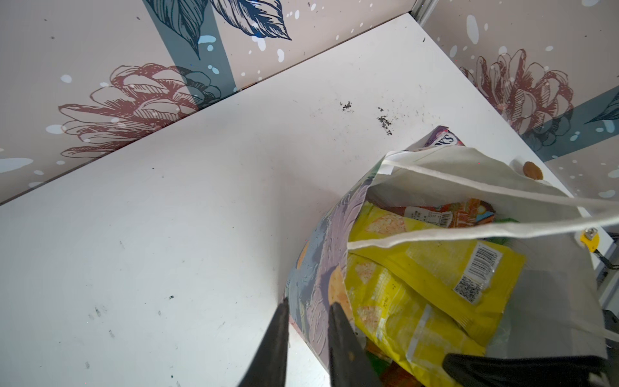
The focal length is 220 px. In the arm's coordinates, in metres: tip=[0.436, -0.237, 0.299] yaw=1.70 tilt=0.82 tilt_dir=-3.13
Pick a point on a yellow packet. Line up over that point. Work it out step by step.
Yellow packet: at (411, 329)
Spot straight below the gripper: (282, 284)
Gap right in the picture ≈ 0.092 m
Gap up in the picture ≈ -0.023 m
Picture right, in the arm's axes = (cos(yaw), sin(yaw)) = (cos(1.70), sin(1.70)) = (-0.129, 0.992)
Picture up, in the arm's axes = (-sin(yaw), cos(yaw)) = (-0.992, -0.129)
Move = gap right × picture right + gap up × picture up = 0.092 × (-0.129, 0.992) + (-0.023) × (-0.992, -0.129) = (0.011, 0.094) m
Target = tip + move = (0.436, -0.237) + (0.011, 0.094) = (0.447, -0.143) m
Length of the move = √(0.011² + 0.094²) = 0.095 m
Lined up before moving (within 0.02 m)? 0.095 ≥ 0.02, so no
